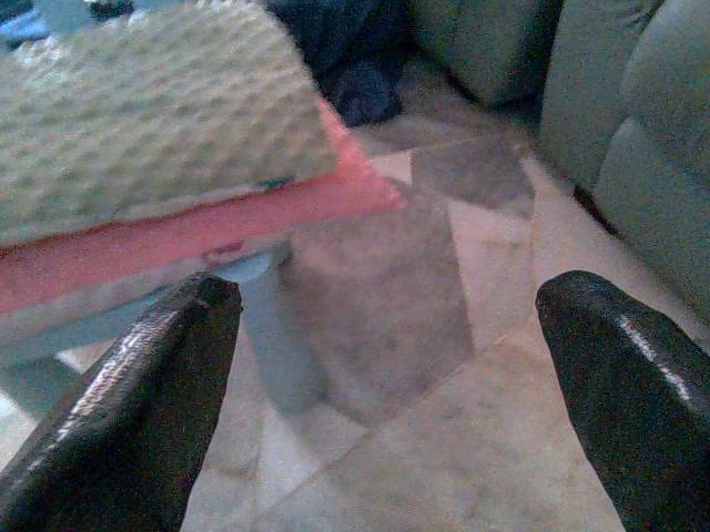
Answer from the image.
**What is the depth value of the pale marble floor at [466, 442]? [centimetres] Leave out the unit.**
59.8

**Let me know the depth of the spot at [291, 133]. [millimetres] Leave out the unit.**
343

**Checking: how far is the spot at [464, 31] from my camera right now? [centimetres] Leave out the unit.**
88.8

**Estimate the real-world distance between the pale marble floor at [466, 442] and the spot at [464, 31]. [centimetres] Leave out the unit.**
75.7

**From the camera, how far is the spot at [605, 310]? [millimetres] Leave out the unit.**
78

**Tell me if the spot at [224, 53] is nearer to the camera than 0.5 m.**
Yep

